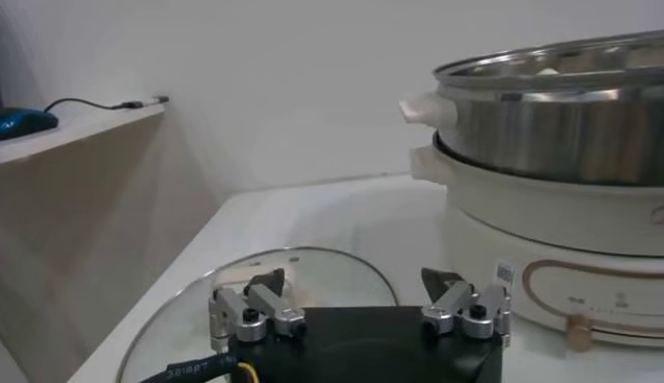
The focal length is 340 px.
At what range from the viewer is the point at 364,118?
2.188ft

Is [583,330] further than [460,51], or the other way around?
[460,51]

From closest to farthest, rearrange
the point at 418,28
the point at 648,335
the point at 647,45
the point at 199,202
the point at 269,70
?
1. the point at 648,335
2. the point at 647,45
3. the point at 418,28
4. the point at 269,70
5. the point at 199,202

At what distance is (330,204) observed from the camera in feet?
2.04

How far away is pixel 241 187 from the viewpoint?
0.74 meters

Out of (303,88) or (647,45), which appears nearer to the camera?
(647,45)

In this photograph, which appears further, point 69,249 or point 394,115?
point 69,249

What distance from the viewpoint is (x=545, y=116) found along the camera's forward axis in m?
0.23

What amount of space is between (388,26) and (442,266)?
0.43 m

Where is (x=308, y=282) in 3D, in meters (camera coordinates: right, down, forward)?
(-0.029, 0.110, 0.413)

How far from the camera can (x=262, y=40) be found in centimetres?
63.1

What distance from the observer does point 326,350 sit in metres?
0.14

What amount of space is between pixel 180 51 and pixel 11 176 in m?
0.51

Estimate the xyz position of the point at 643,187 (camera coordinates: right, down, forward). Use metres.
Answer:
(0.196, -0.003, 0.211)

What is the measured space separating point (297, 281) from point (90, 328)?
85.6cm

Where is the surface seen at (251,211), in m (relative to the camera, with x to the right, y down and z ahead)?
(-0.150, 0.037, 0.642)

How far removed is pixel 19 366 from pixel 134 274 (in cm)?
53.9

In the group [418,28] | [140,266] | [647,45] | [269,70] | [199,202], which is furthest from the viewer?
[140,266]

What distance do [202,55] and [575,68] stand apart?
1.986 ft

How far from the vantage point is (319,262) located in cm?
44.8

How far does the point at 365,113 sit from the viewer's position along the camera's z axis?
2.176 ft

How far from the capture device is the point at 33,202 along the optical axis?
80.1 centimetres

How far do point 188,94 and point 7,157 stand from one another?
337mm
